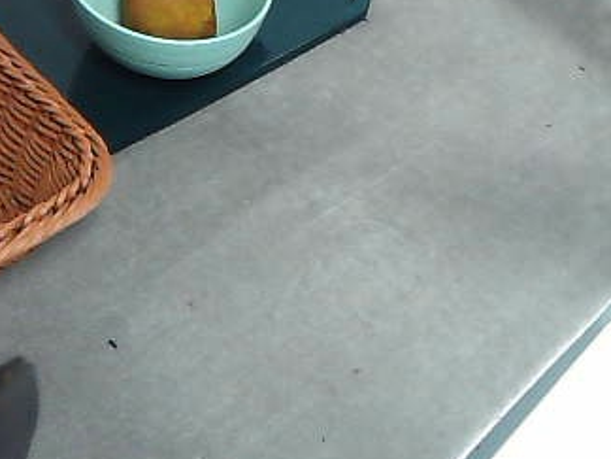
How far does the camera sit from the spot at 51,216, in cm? The depth is 39 centimetres.
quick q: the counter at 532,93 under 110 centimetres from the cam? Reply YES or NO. YES
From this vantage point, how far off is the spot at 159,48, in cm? 48 centimetres or so.
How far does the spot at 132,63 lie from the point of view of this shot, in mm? That's 501 millimetres.
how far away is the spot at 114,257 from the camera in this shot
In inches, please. It's roughly 18 inches from the lens.
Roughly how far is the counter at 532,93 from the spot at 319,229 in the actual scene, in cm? approx 21 centimetres
